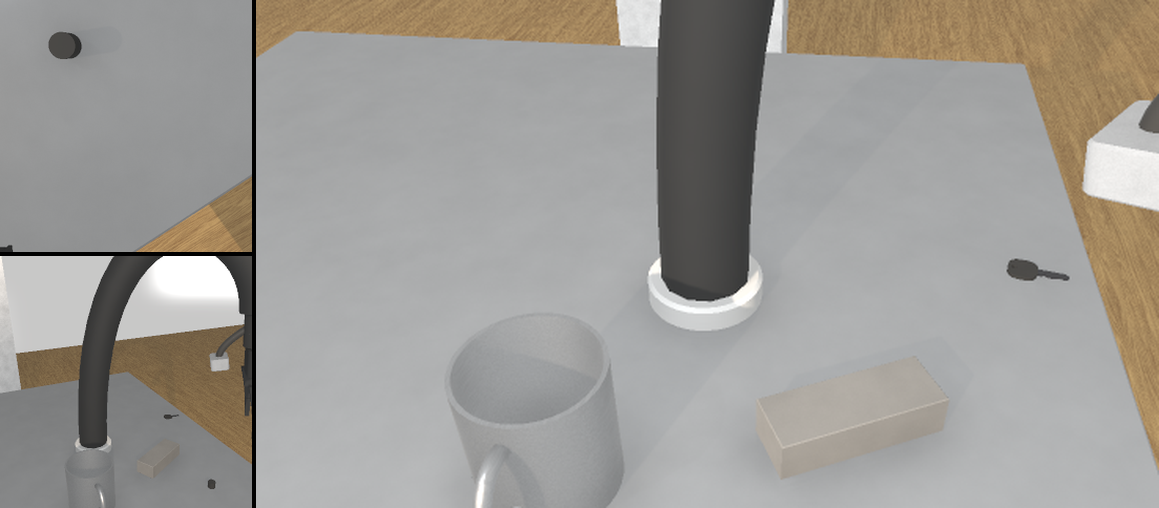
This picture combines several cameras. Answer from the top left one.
What depth does the camera see the cap at (64, 45) at (centimetres)? Leave out the unit.
22.5
What depth does the camera see the spot at pixel (246, 33) at (centimetres)? Leave out the unit.
21.8
What depth does the camera see the spot at pixel (111, 154) at (centimetres)? Leave out the unit.
24.7
What depth does the camera see the spot at pixel (104, 231) at (centimetres)? Leave out the unit.
25.8
What depth does the camera see the spot at pixel (119, 101) at (centimetres)? Leave out the unit.
23.9
What depth does the camera see the spot at pixel (204, 46) at (centimetres)? Leave out the unit.
22.4
What depth would a depth sensor at the camera report for the spot at pixel (163, 119) (centimetres)? Leave out the unit.
23.7
At what distance from the camera does the spot at pixel (46, 234) appear (centimetres)? Leave out the unit.
26.5
